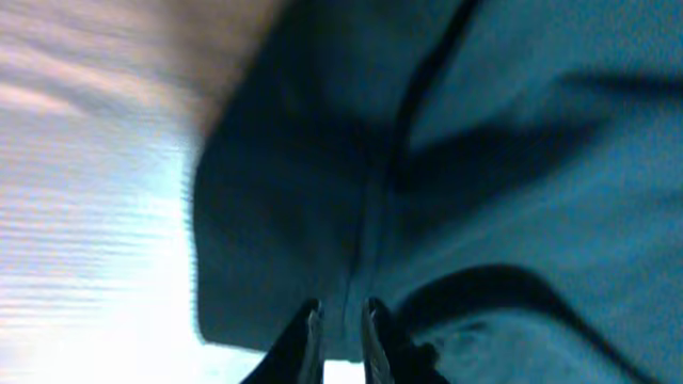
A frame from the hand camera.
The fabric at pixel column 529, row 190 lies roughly 10.9 cm from the fingertips.
